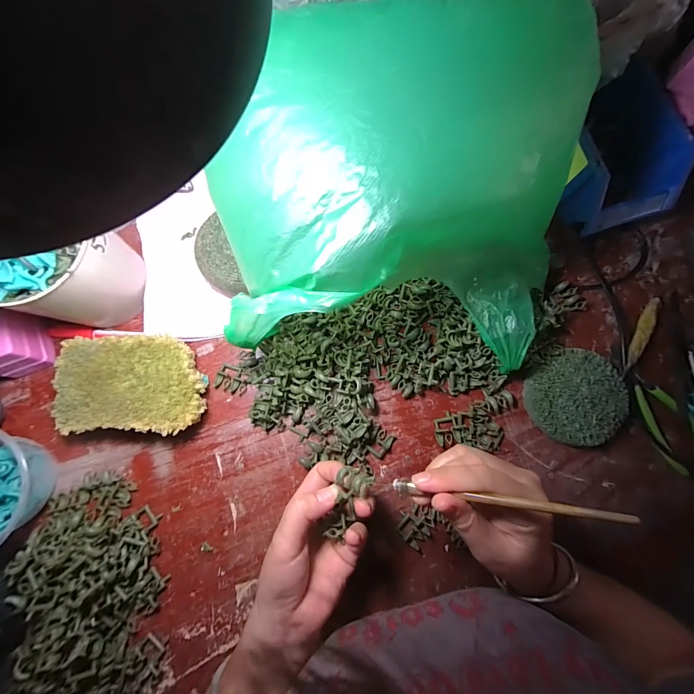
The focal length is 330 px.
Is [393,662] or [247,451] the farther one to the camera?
[247,451]

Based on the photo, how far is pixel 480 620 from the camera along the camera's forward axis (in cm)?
24.1

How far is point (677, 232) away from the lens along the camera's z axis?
43.3cm

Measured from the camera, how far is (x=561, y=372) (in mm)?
363

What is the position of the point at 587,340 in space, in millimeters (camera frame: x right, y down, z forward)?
(289, -7, 397)

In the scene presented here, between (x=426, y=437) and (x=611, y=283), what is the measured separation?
0.30 meters

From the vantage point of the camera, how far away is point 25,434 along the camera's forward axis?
346 millimetres

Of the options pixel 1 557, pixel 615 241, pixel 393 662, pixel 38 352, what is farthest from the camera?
pixel 615 241

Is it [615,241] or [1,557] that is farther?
[615,241]

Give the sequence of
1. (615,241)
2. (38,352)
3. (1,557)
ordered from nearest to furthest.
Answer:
1. (1,557)
2. (38,352)
3. (615,241)

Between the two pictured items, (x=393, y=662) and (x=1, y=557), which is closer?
(x=393, y=662)

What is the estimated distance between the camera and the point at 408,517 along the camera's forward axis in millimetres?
341

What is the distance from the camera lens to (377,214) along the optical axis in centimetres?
20.2

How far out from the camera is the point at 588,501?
0.36m

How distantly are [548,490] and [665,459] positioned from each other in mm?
136

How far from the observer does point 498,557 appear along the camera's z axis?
8.84 inches

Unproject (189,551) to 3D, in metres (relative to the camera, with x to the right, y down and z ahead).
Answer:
(-0.158, 0.205, 0.332)

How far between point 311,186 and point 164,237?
0.847 ft

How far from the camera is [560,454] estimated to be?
0.37m

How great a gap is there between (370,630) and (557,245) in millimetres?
456

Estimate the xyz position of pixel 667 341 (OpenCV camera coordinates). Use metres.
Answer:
(0.388, -0.007, 0.400)

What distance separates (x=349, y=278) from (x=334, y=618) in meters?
0.32
